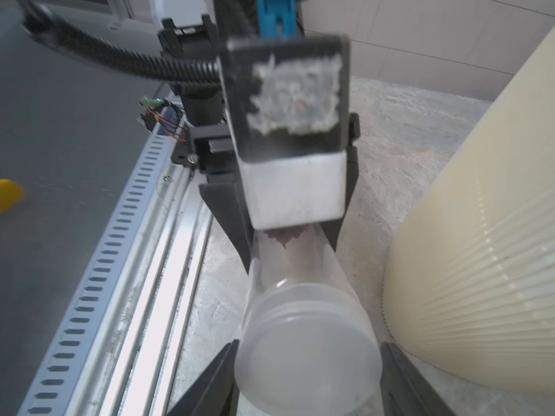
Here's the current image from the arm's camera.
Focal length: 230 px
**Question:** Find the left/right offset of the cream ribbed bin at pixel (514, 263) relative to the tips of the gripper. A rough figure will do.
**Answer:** Right 12 cm

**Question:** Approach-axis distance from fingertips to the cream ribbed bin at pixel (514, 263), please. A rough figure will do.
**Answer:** ~5 cm

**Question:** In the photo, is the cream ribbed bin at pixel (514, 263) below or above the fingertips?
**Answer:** Above

